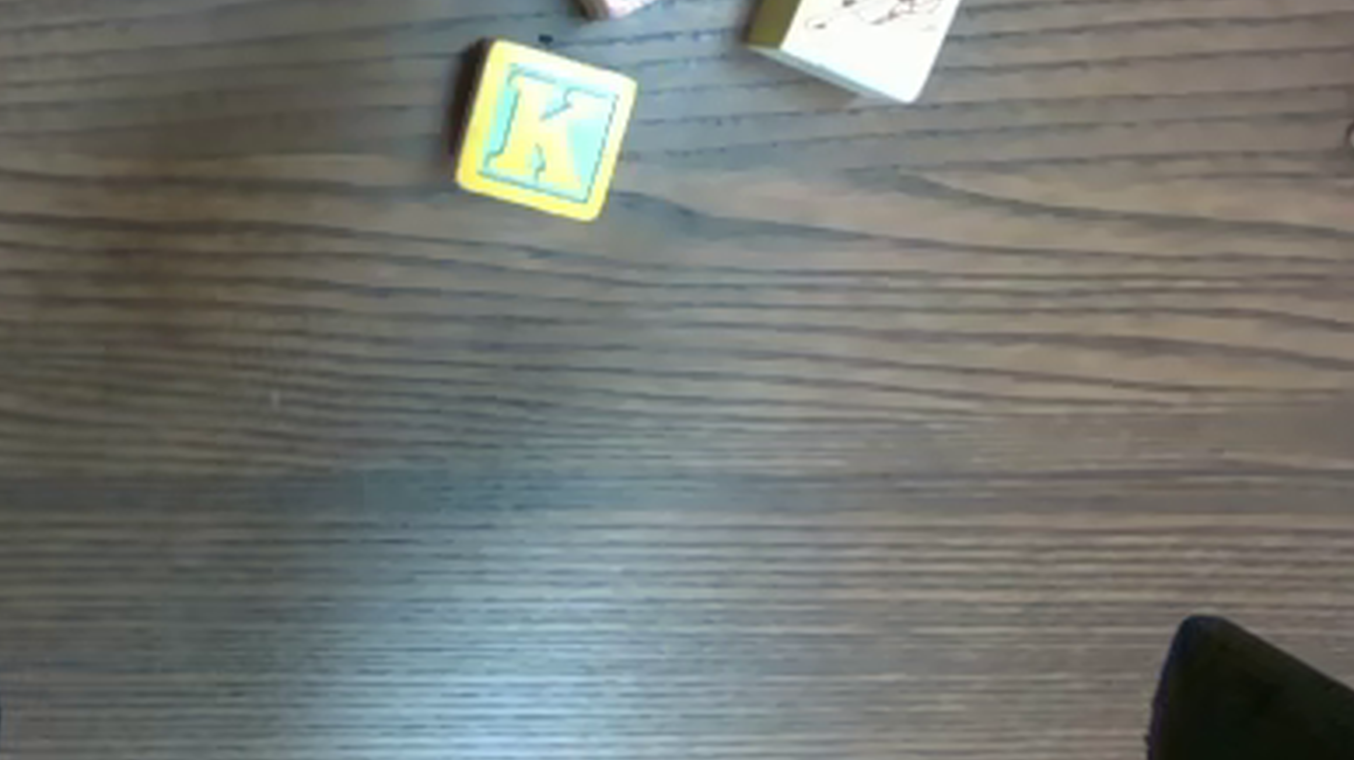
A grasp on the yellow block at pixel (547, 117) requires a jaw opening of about 2.9 cm.
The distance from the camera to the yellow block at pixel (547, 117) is 22.2 cm.
